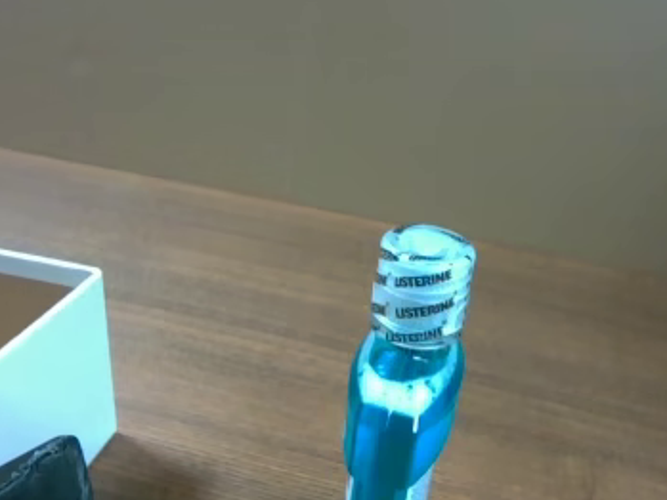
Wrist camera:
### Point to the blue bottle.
<408, 426>

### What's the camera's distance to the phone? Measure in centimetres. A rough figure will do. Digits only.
no phone in this image

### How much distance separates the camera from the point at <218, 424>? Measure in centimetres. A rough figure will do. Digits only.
37

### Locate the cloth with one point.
not in this picture

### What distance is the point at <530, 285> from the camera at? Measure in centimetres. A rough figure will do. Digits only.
54

